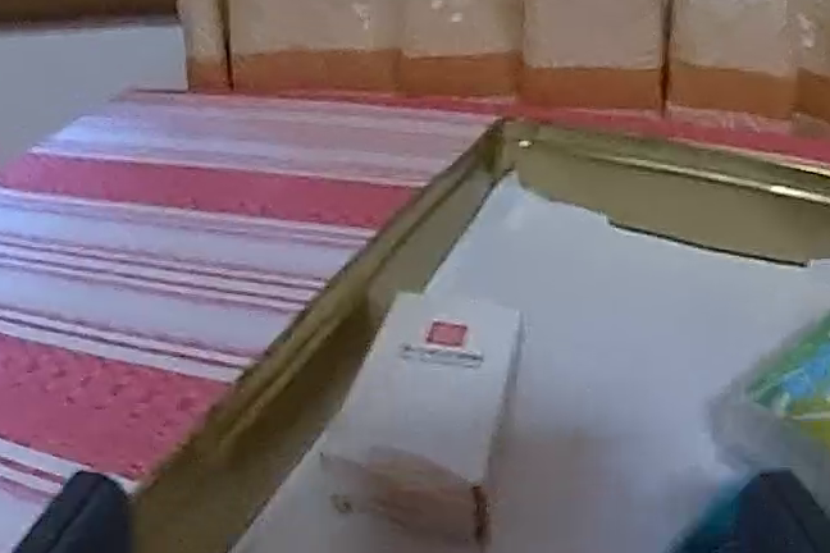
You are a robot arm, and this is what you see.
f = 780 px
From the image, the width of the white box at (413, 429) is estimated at 4.0 centimeters.
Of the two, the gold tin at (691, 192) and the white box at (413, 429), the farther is the gold tin.
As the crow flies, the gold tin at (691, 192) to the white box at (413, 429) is 18.8 centimeters.
